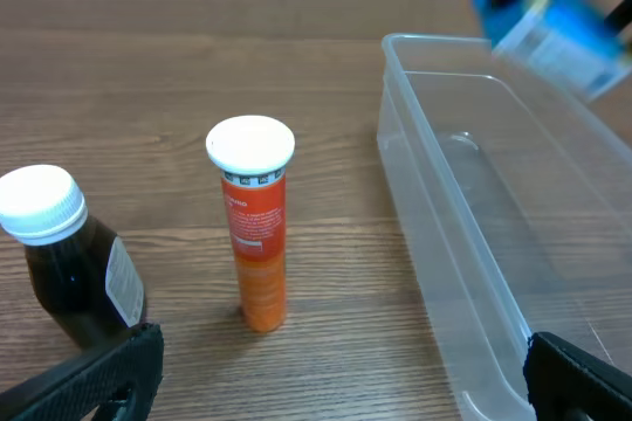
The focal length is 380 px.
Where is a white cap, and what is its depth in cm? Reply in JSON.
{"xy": [35, 197], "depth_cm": 14.9}
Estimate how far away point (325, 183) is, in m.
0.341
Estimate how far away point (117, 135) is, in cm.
36.1
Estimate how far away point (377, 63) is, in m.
0.523
